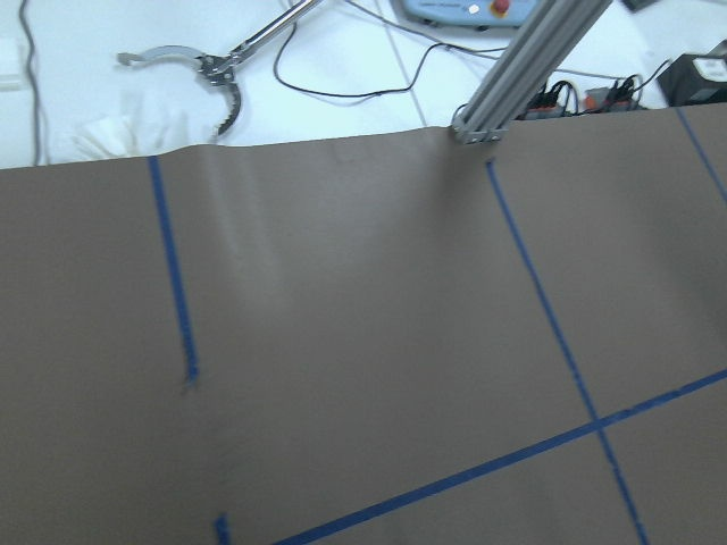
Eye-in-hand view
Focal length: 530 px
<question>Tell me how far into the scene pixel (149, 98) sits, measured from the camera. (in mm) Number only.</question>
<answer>695</answer>
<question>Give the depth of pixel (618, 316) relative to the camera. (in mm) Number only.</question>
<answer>654</answer>
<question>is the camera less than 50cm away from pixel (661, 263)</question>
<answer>no</answer>
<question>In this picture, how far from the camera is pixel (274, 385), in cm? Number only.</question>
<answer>49.6</answer>
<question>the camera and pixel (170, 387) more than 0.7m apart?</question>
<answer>no</answer>
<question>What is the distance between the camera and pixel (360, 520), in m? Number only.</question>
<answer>0.471</answer>
